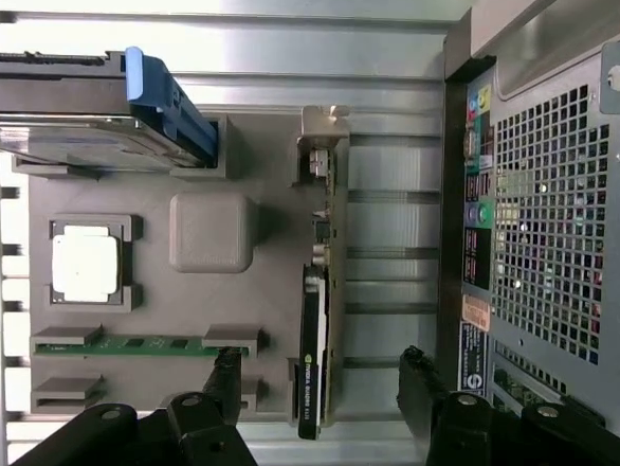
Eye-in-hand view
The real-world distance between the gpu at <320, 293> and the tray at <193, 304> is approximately 11.4 cm.
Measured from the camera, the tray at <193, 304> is 28.8 cm away.
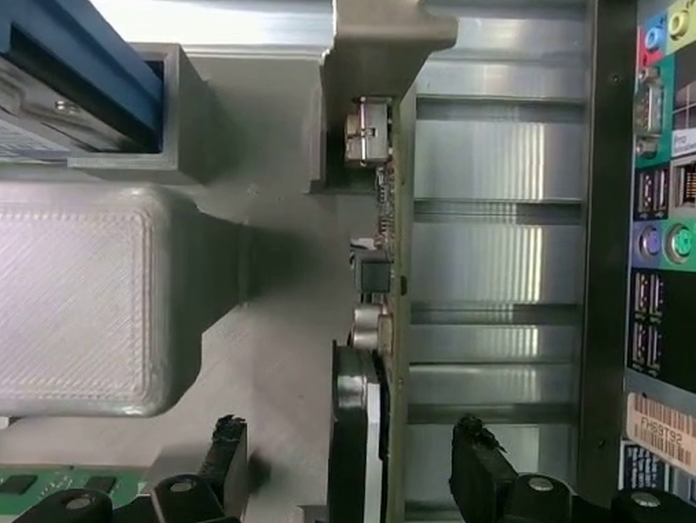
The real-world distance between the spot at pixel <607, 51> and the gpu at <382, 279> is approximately 13.4 cm.
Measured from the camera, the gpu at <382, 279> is 13.1 cm away.
